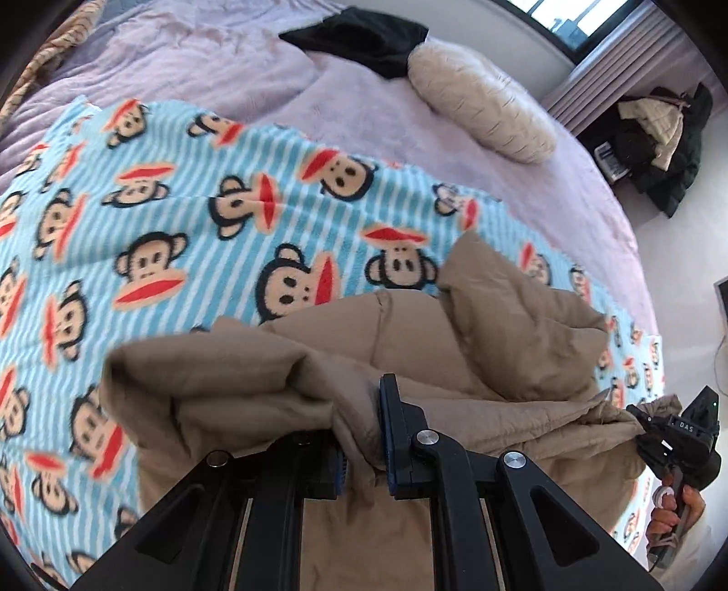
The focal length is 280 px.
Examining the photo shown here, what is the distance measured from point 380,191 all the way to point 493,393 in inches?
9.17

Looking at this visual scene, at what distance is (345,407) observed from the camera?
93 mm

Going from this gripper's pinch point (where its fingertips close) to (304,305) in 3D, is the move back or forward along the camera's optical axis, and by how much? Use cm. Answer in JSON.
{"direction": "forward", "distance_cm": 9.9}

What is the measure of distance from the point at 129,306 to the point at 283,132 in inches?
9.31

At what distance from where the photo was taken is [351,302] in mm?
212

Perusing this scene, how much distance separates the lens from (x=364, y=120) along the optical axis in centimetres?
33.6

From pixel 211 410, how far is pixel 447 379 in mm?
174

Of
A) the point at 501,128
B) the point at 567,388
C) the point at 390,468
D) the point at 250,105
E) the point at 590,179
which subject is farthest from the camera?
the point at 590,179

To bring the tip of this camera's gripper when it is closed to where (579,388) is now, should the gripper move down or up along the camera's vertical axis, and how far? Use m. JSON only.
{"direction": "down", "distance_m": 0.059}

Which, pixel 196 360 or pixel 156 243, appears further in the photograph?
pixel 156 243

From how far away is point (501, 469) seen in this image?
0.204 ft

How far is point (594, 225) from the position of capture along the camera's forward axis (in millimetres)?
515

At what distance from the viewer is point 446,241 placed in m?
0.292

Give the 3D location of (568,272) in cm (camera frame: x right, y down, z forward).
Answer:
(34.0, -6.3, 38.0)

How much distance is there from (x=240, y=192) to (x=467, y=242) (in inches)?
8.52

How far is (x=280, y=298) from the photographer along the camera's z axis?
223mm

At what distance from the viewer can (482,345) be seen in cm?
21.9

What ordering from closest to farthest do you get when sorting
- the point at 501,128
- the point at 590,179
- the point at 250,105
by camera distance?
the point at 250,105
the point at 501,128
the point at 590,179

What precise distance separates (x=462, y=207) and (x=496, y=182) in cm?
13.1

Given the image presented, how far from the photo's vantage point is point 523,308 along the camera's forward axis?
0.763ft

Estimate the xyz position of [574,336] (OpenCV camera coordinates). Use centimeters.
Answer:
(23.0, 2.9, 24.6)

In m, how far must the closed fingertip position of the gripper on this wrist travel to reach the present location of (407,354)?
0.080

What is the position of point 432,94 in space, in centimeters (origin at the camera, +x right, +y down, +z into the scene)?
(12.0, -39.2, 38.7)

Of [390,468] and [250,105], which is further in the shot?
[250,105]

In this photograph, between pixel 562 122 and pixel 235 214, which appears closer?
pixel 235 214

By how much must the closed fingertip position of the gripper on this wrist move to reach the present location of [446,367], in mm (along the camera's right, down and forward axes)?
(64, 11, 82)

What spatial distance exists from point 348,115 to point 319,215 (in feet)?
0.669
